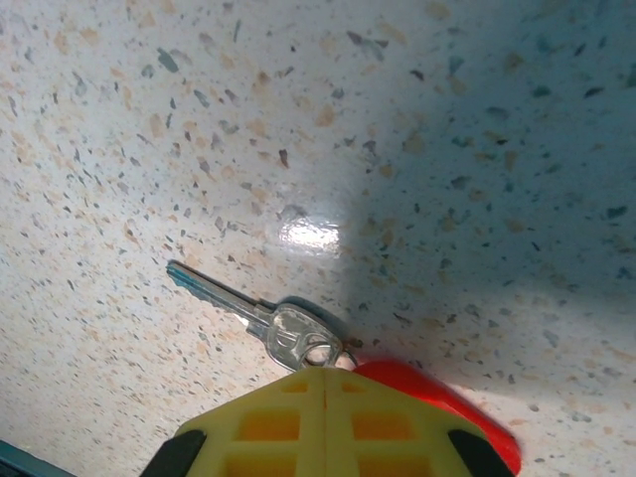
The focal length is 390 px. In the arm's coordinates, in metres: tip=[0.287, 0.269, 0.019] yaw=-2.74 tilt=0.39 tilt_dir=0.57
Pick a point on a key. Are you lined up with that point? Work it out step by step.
Key: pixel (253, 313)
Where the gripper would land: (336, 363)
Offset right in the image ≈ -0.024 m
Offset up in the image ≈ 0.008 m
Image right, in the arm's axes = (cos(yaw), sin(yaw)) = (cos(-2.74), sin(-2.74)) = (-0.920, -0.391)
Image up, in the arm's axes = (-sin(yaw), cos(yaw)) = (0.391, -0.920)
Move = offset right × image right + offset up × image up = -0.024 × (-0.920, -0.391) + 0.008 × (0.391, -0.920) = (0.025, 0.002) m
Goal = tip + move = (0.287, 0.269) + (0.025, 0.002) = (0.312, 0.271) m
Length of the move = √(0.025² + 0.002²) = 0.025 m
Lined up (within 0.02 m)? 0.025 ≥ 0.02, so no
